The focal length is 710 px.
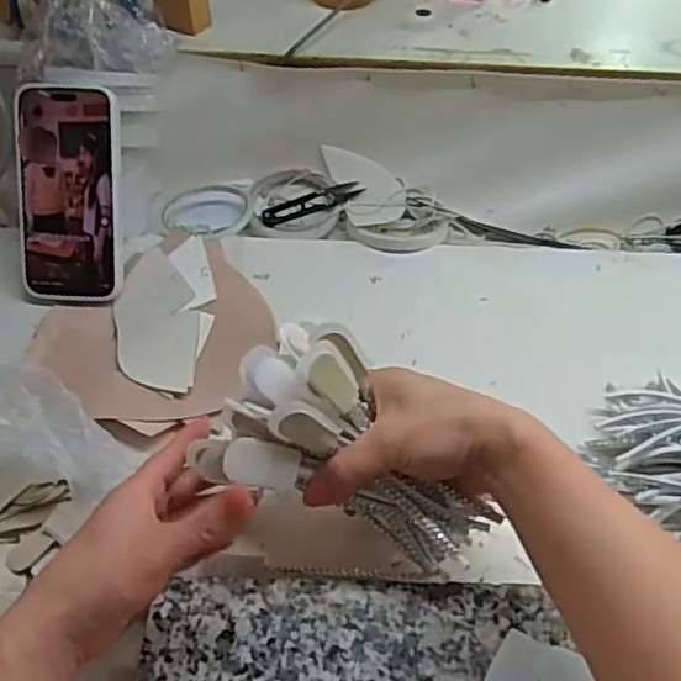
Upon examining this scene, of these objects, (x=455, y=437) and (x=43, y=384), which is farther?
(x=43, y=384)

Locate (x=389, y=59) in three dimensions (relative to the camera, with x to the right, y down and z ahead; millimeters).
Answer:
(45, -257, 653)

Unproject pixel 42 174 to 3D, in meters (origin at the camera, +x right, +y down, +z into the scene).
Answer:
(-0.238, -0.133, 0.570)

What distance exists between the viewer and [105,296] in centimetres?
58.1

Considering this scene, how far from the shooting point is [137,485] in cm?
38.8

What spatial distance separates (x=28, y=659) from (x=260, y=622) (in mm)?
122

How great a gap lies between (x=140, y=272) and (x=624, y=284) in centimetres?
40.4

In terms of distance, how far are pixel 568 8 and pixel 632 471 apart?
18.89 inches

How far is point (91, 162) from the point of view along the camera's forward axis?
561 millimetres

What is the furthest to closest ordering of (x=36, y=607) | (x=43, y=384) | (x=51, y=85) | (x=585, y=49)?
(x=585, y=49)
(x=51, y=85)
(x=43, y=384)
(x=36, y=607)

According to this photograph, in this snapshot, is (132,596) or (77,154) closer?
(132,596)

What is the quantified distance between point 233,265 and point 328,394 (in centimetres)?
25.9

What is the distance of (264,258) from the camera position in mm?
622

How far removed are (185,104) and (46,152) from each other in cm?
15.2

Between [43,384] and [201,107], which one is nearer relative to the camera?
[43,384]

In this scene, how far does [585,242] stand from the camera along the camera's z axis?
26.80 inches

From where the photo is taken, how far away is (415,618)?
40.0cm

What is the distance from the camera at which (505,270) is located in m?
0.611

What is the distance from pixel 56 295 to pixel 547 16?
1.728ft

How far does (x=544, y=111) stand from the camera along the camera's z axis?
64.7 cm

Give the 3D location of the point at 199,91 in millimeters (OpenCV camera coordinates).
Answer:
(-132, -232, 666)

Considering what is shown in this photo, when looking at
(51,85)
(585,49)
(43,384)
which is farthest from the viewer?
(585,49)

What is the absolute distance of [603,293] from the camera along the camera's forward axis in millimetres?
588
